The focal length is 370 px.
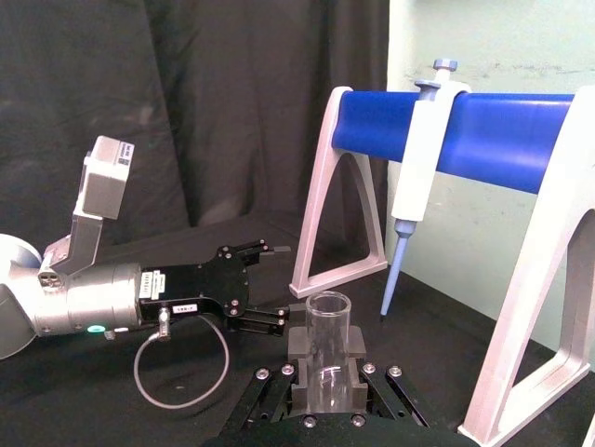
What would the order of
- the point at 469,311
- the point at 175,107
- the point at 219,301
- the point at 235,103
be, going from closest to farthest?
the point at 219,301 < the point at 469,311 < the point at 175,107 < the point at 235,103

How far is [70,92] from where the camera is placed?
1.951ft

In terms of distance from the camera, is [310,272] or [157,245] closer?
[310,272]

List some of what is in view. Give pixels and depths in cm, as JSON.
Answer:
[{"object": "tube", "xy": [328, 347], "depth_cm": 14.4}]

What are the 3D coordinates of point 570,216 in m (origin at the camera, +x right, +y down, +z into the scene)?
(0.183, -0.005, 0.243)

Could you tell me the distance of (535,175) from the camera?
262 millimetres

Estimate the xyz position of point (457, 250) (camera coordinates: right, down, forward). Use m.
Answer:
(0.374, 0.060, 0.849)

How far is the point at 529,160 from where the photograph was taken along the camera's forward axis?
0.872ft

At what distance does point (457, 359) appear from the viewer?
1.348 ft

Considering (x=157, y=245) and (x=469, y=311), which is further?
(x=157, y=245)

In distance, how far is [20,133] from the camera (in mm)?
584

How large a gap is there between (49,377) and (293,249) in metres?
0.40

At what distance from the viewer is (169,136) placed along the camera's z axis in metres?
0.70

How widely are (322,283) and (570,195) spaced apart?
356 mm

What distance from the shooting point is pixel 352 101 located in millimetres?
438

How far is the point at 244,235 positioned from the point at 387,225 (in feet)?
1.35

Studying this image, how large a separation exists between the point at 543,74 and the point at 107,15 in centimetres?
72.3

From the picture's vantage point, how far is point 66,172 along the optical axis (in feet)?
2.08
